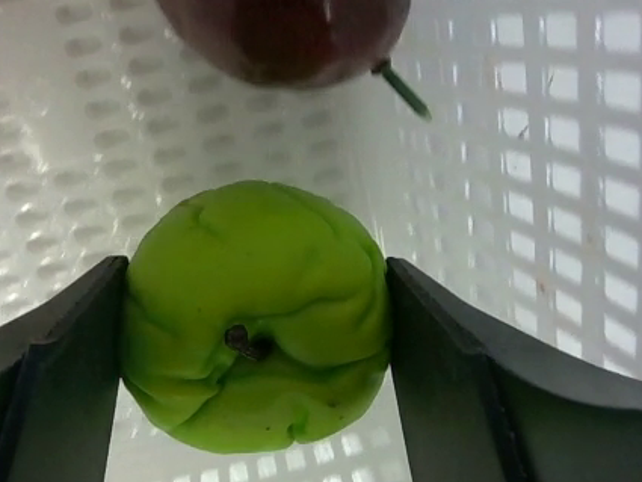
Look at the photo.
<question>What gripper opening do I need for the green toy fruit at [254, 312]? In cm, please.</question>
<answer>5.6 cm.</answer>
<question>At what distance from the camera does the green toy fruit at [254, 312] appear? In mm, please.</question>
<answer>116 mm.</answer>
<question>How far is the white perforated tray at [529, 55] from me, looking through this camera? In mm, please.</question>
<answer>125 mm.</answer>
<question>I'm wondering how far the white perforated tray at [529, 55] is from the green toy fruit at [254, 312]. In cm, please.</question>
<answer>7.9 cm.</answer>
